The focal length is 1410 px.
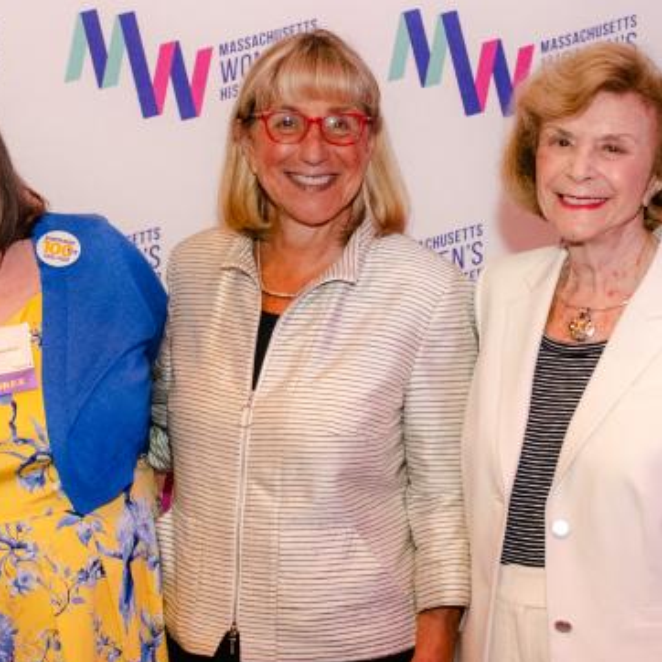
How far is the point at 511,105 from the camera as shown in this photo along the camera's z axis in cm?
308

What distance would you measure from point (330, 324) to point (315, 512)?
293mm

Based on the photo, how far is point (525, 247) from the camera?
10.3 ft

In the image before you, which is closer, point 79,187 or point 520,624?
point 520,624

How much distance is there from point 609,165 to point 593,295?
8.0 inches

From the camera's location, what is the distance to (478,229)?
124 inches

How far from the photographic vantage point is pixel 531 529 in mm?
2056

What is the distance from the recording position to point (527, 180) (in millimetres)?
2223

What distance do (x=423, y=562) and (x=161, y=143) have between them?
1325mm

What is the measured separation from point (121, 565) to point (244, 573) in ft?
0.79

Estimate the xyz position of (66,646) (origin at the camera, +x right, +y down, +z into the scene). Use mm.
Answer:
(-420, 501, 2243)

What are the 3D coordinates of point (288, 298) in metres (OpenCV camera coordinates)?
(-0.07, -0.05, 2.26)

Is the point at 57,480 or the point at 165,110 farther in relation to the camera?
the point at 165,110

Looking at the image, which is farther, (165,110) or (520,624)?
(165,110)

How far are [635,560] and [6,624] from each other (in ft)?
3.25

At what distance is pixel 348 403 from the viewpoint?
7.02 ft

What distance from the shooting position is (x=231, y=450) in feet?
7.19

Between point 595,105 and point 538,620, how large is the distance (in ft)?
2.47

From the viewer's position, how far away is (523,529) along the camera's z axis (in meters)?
2.06

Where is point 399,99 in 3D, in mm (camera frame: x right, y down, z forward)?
(151, -509, 3095)

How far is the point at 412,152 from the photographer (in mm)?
3131
